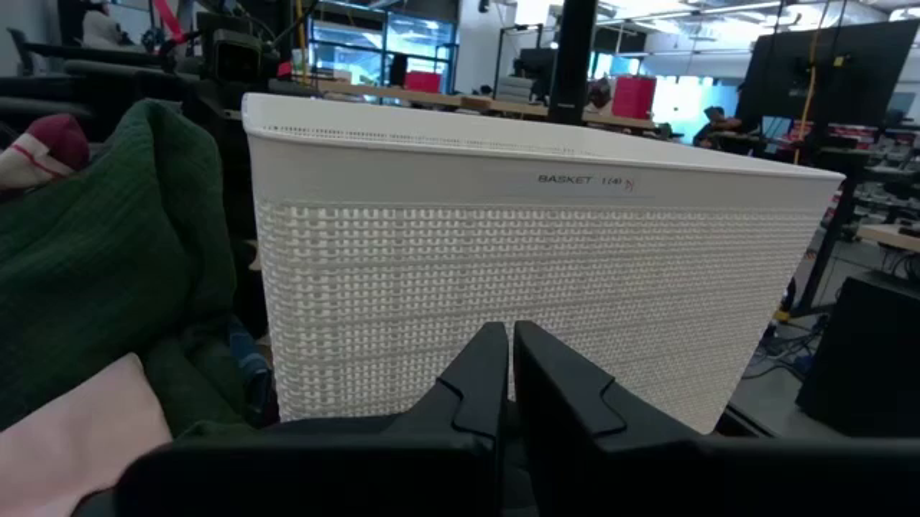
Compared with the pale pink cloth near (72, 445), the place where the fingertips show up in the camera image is higher.
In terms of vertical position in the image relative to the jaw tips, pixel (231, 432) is further down.
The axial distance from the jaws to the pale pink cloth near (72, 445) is 0.084 m.
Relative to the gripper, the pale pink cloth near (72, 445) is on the left.
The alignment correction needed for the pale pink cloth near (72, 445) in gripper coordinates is 0.202 m to the left and 0.109 m down.
